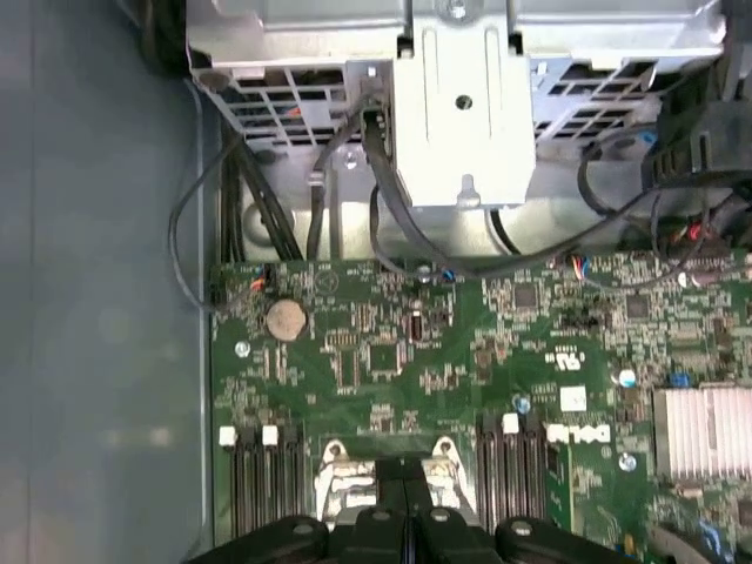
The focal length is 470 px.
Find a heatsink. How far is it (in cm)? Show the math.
Position in the image: (703, 425)
Opposite edges: (702, 389), (702, 478)
Span in the image = 478 - 389 = 89 px
True span ~ 4.4 cm
Depth = focal length * true span / span in the image = 470 * 4.4 / 89 = 23.2 cm
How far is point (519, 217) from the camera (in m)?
0.255
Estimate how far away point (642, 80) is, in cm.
18.2
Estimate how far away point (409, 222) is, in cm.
17.7
